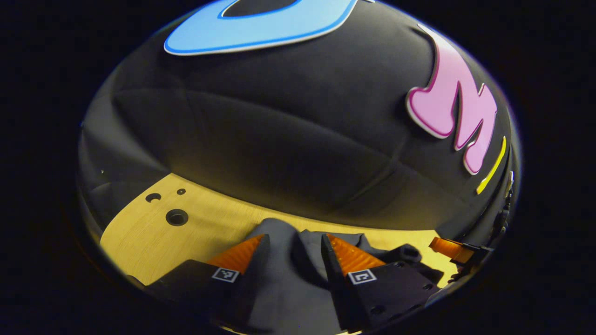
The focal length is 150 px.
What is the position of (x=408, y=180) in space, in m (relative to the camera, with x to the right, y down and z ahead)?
(0.189, 0.019, 0.203)

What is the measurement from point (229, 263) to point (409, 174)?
266 millimetres

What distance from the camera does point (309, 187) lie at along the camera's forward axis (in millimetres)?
244

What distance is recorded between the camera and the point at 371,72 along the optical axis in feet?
0.355

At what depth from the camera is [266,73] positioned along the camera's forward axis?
4.75 inches

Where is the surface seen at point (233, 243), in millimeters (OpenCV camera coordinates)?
(-127, 163, 242)

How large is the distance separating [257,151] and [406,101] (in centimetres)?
20.5

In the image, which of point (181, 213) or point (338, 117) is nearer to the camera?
point (338, 117)

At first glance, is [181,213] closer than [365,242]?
Yes

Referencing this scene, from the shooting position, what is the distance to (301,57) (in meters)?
0.107

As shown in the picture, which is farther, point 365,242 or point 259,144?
point 365,242

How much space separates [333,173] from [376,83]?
0.487ft

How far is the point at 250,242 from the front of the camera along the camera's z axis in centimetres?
11.6

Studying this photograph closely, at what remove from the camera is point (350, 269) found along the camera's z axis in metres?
0.074

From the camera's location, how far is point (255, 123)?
0.534ft

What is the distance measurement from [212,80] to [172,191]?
34.2 centimetres

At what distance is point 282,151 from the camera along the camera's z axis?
0.190 metres
